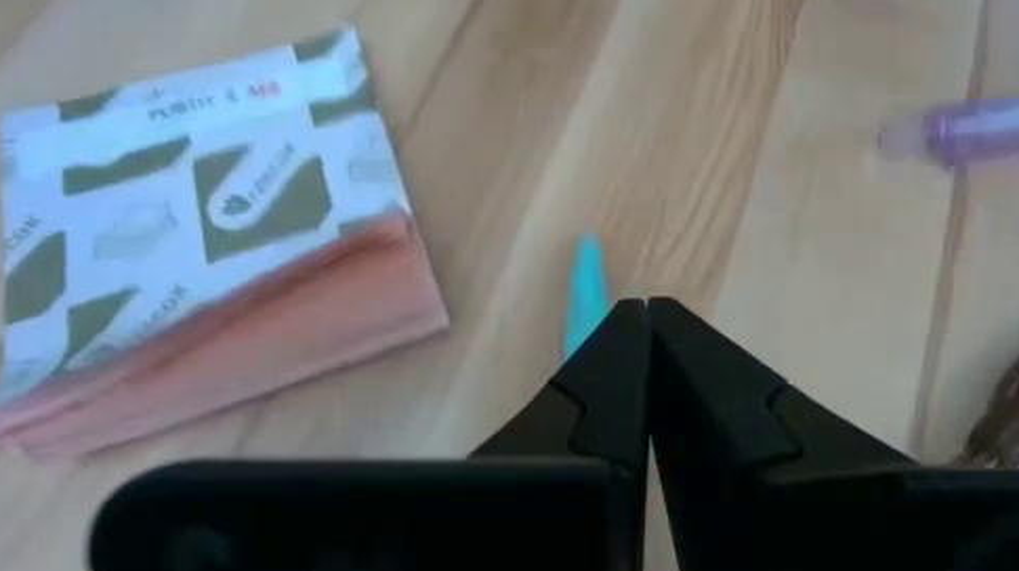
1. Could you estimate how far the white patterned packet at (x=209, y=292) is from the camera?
Approx. 12.6 cm
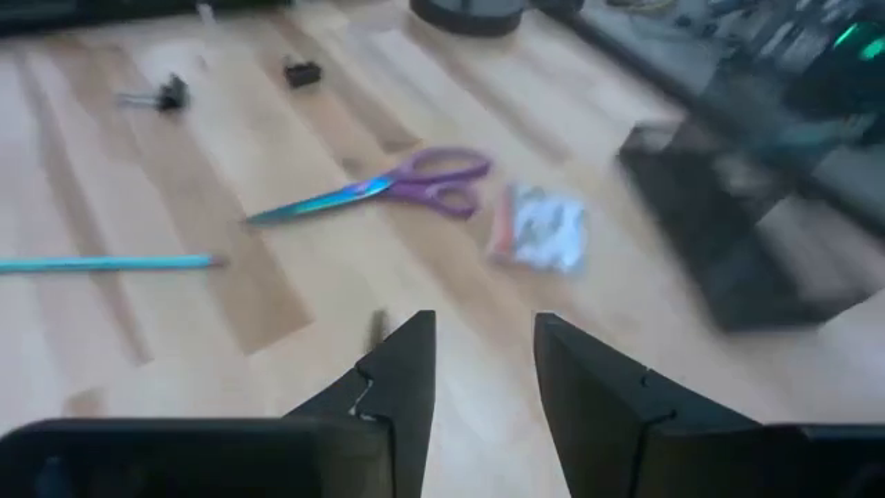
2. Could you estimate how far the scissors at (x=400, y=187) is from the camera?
Approx. 37.0 cm
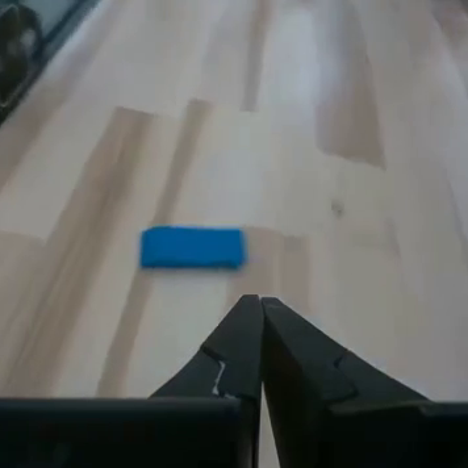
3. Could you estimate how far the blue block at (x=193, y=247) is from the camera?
Approx. 20.3 cm
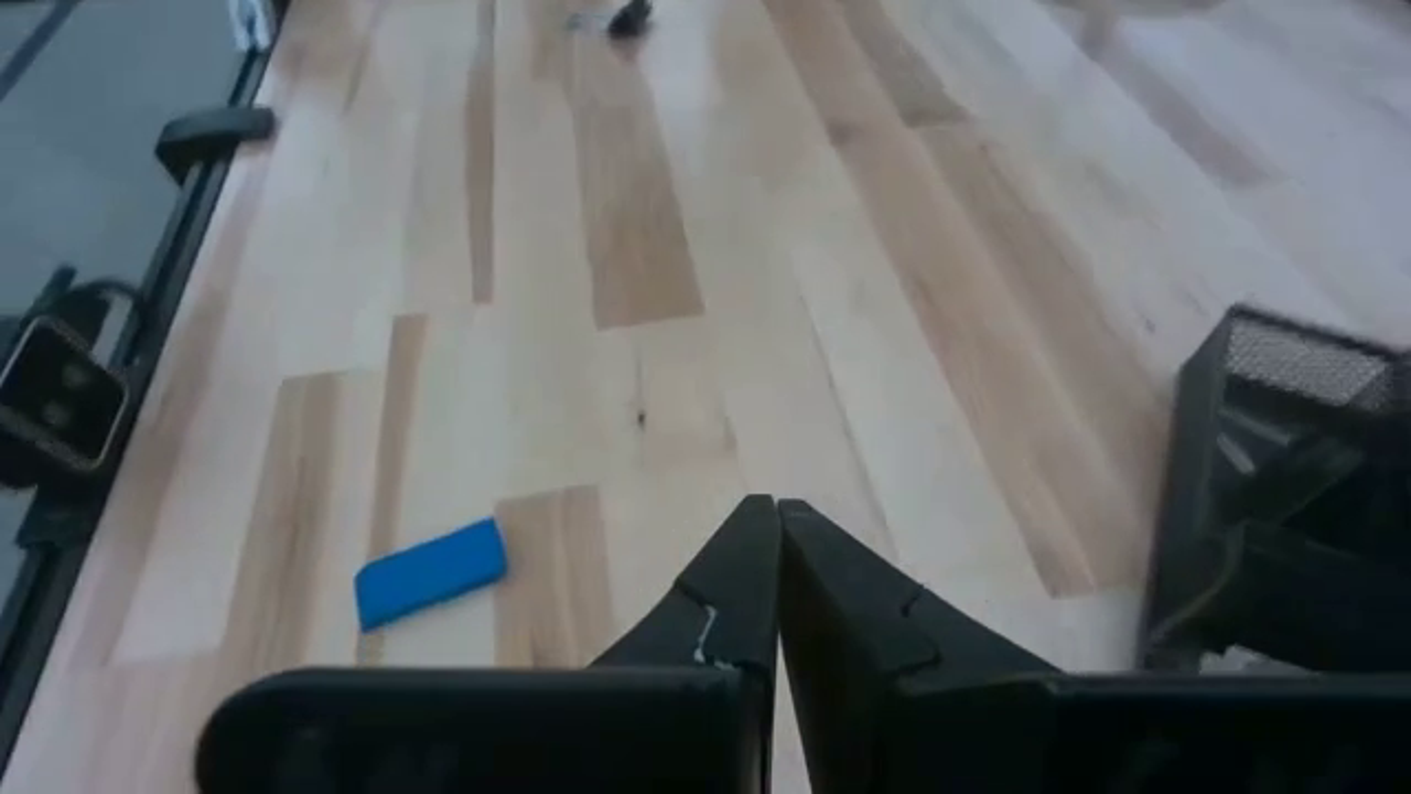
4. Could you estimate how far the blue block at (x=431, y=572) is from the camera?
Approx. 23.4 cm
